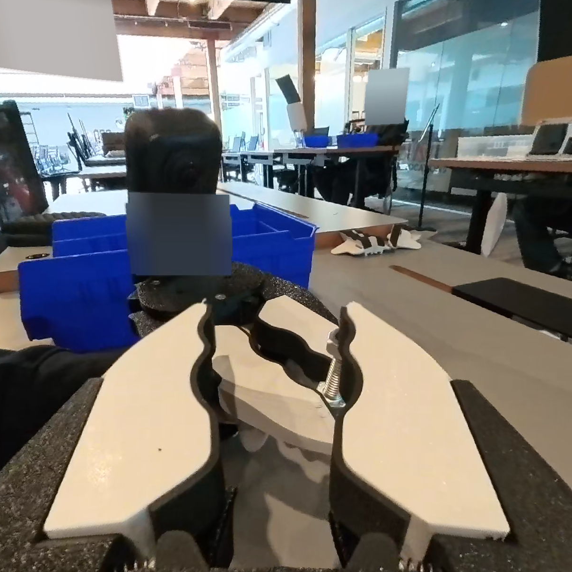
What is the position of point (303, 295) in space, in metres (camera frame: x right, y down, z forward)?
(0.010, 0.007, 0.214)

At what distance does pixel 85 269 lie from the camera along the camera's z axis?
33.7cm

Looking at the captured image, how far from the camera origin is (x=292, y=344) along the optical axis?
0.180 meters

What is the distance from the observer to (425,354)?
98 millimetres

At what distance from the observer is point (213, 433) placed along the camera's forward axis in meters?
0.073

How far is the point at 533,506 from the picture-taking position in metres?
0.060

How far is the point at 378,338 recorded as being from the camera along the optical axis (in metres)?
0.105

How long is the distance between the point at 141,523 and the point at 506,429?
71 mm

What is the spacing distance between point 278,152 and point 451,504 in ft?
14.264

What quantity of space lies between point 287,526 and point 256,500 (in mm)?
24

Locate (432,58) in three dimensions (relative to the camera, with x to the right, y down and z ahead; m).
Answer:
(1.798, -2.727, 5.230)

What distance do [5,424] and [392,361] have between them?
0.236 meters

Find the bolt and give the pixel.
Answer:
[333,376]

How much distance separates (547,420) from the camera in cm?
26.5

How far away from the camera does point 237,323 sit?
21.2 centimetres
